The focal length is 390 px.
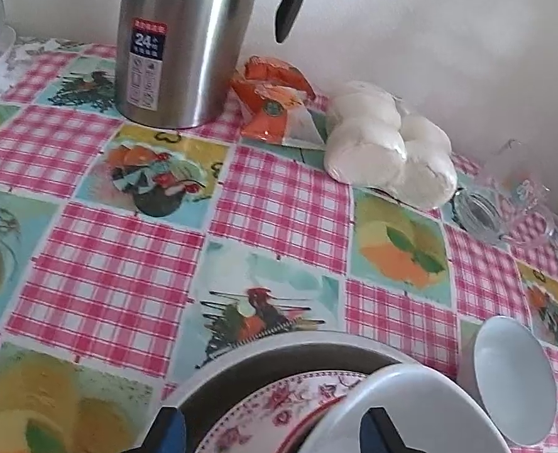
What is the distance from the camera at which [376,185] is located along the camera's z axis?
39.6 centimetres

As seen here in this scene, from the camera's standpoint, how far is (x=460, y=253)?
39.5 cm

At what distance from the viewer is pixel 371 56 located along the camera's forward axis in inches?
19.72

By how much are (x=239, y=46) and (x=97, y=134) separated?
0.166 metres

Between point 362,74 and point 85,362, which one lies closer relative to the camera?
point 85,362

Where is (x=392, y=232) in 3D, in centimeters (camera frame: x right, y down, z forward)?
(11.3, 0.3, 37.5)

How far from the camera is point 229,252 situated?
303mm

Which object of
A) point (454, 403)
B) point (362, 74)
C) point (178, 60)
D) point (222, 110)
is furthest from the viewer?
point (362, 74)

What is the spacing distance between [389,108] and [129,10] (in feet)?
0.915

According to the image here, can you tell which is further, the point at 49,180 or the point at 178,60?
the point at 178,60

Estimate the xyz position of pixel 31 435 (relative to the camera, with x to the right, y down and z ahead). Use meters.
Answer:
(-0.154, 0.118, 0.174)

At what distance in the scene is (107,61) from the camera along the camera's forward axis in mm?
438

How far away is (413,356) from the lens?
29.6cm

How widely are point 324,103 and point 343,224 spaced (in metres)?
0.227

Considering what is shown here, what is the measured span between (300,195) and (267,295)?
0.379 feet

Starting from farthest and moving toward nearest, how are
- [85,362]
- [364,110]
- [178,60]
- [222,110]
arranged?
[222,110], [364,110], [178,60], [85,362]

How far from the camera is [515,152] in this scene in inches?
14.88

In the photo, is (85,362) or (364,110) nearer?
(85,362)

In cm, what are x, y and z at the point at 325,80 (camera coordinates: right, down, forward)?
(6.7, -21.7, 53.8)

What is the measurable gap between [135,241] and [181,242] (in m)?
0.037

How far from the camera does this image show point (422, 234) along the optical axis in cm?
39.0

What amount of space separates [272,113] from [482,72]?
1.121 ft

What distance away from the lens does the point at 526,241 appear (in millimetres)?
476
